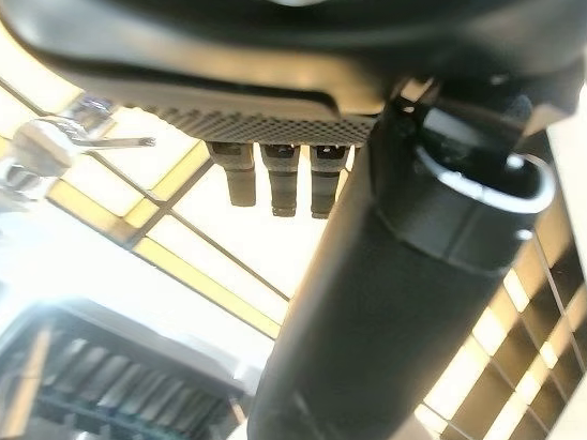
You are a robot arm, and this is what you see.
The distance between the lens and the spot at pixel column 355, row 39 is 0.05 m.
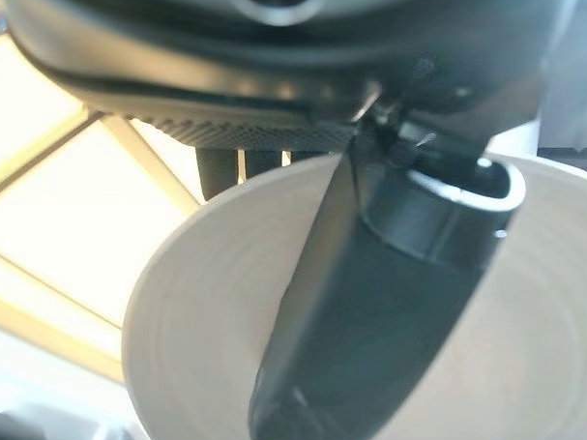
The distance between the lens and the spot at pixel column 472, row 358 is 0.12 m.
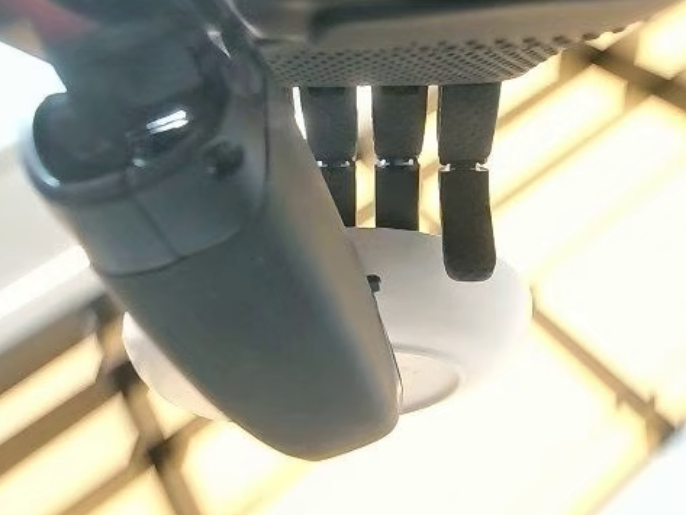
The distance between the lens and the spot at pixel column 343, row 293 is 0.07 m.
